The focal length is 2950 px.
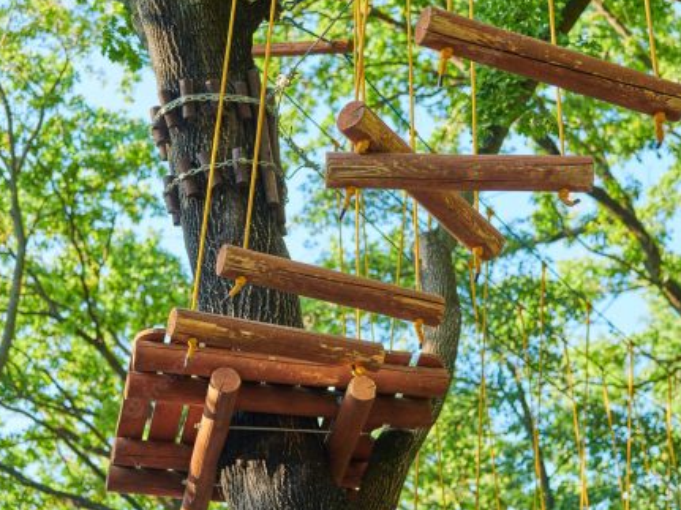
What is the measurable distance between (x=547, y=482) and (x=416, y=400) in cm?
1138

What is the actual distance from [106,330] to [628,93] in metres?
15.0

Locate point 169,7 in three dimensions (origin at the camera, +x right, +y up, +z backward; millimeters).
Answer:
(-537, 781, -9283)

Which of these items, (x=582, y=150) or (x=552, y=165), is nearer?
(x=552, y=165)

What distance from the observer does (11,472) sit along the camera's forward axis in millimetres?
18441

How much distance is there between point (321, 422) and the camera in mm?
8106

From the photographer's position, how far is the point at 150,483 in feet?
26.4

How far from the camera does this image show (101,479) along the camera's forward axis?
20.2 m

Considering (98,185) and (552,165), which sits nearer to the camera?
(552,165)

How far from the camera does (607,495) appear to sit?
1731 cm

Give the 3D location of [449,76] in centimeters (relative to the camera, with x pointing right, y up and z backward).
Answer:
(63, 103, -1691)

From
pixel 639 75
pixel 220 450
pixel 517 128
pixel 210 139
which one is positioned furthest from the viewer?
pixel 517 128

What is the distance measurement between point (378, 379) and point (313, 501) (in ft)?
1.35

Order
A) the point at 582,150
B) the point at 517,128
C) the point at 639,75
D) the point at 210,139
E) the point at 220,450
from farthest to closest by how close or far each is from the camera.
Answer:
the point at 582,150 → the point at 517,128 → the point at 210,139 → the point at 220,450 → the point at 639,75

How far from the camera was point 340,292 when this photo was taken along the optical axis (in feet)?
22.0

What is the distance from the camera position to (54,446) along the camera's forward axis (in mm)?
21003

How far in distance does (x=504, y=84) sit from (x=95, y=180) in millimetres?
9090

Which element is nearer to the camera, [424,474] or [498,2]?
[498,2]

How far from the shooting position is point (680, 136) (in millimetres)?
19970

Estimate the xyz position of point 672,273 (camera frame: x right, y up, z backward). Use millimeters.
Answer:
(2151, -123, -19087)

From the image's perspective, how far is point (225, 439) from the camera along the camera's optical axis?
24.4 ft

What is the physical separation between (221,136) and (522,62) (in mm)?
3009

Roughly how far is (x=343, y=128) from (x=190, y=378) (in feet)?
4.39
